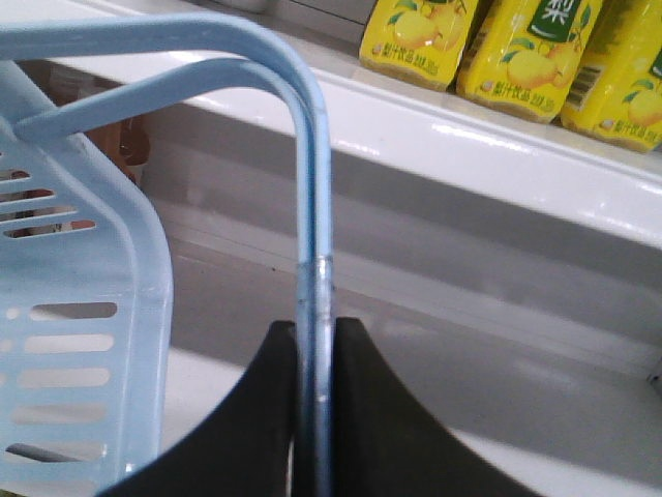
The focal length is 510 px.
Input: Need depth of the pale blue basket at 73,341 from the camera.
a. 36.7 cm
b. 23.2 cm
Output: b
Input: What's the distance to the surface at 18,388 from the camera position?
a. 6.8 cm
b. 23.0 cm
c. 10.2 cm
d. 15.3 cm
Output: b
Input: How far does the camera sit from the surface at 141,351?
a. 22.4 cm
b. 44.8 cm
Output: a
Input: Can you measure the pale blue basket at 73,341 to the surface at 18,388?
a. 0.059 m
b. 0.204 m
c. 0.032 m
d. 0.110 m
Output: c
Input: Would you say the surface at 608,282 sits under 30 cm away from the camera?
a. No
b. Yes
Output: a
